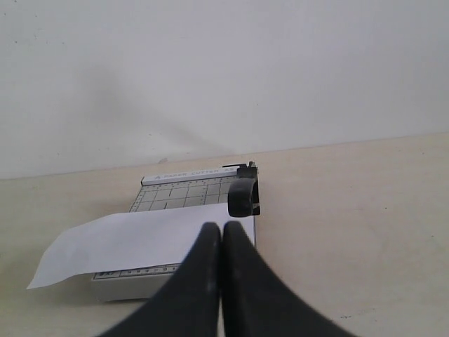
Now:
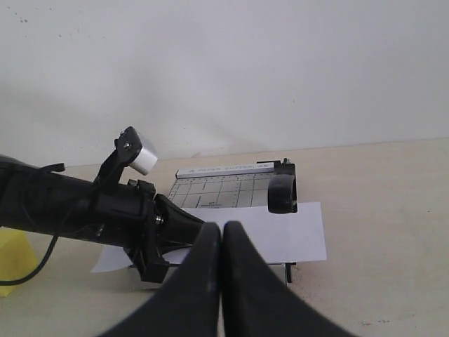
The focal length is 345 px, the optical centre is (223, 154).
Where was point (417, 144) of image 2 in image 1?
[374, 144]
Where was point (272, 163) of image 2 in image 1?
[238, 166]
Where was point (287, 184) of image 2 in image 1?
[247, 188]
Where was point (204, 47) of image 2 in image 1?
[167, 52]
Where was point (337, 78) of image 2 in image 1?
[298, 82]
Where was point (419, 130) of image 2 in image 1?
[375, 131]
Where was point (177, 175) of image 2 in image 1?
[142, 182]
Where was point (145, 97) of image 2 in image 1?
[108, 103]
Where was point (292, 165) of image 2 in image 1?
[254, 168]
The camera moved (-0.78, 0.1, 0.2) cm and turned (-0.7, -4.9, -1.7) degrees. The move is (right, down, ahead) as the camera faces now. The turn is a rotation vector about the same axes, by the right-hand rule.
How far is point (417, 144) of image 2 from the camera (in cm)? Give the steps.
Same point in image 1: (374, 144)
Lens distortion: small
Without the rotation = (374, 144) rotated by (0.7, 4.9, 1.7) degrees = (411, 144)
Shift in x = 411 - 417 = -6 px, too small to triangulate
Depth ≈ 61.9 cm
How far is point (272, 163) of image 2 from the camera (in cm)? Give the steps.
Same point in image 1: (238, 166)
Lens distortion: small
Without the rotation = (238, 166) rotated by (0.7, 4.9, 1.7) degrees = (267, 163)
Shift in x = 267 - 272 = -5 px, too small to triangulate
Depth ≈ 55.1 cm
